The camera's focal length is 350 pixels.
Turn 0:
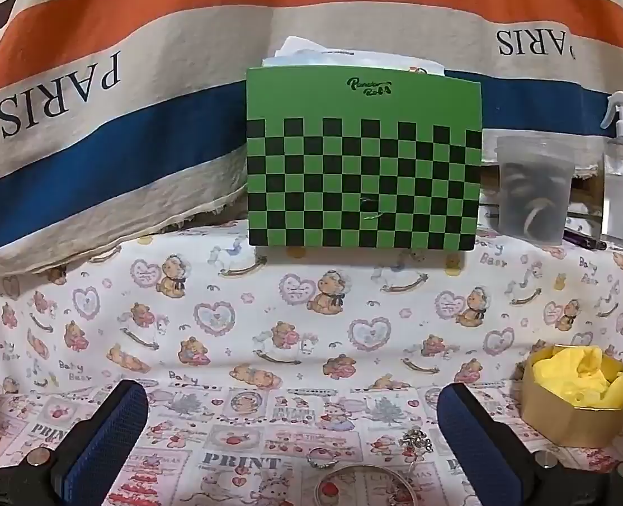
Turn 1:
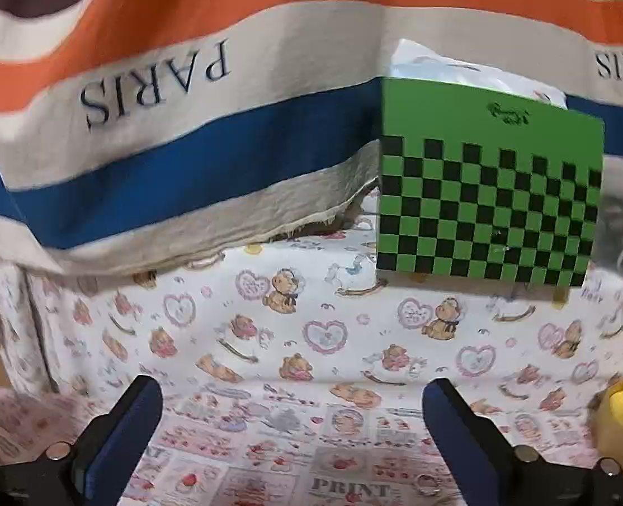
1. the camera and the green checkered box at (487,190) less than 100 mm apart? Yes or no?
no
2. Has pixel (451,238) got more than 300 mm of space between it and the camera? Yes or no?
no
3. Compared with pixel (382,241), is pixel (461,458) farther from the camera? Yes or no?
no
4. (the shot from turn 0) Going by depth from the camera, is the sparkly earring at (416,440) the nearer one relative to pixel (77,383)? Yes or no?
yes
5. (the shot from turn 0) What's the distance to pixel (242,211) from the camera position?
350 mm
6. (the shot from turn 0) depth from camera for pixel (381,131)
226 mm
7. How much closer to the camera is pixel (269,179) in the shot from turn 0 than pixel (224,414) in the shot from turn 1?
40 mm
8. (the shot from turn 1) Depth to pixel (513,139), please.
193 mm
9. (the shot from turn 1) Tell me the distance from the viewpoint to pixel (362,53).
261 mm
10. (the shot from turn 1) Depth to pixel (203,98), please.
232 mm
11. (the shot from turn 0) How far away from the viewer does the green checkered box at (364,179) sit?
236 mm
